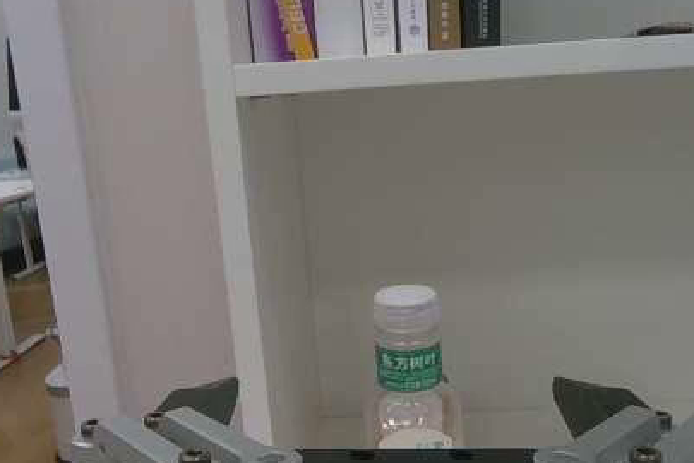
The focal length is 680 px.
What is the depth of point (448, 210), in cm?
64.2
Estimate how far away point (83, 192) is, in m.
0.653
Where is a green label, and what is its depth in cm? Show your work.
Pixel: (415, 371)
Edges: (378, 370), (441, 366)
Apparent size = √((441 − 378)² + (370 − 366)²) = 63 px
Physical size ≈ 3.9 cm
Distance = focal length × physical size / apparent size = 680 × 3.9 / 63 = 42.1 cm
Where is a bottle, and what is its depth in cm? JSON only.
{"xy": [415, 414], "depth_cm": 40.9}
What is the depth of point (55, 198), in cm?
65.7
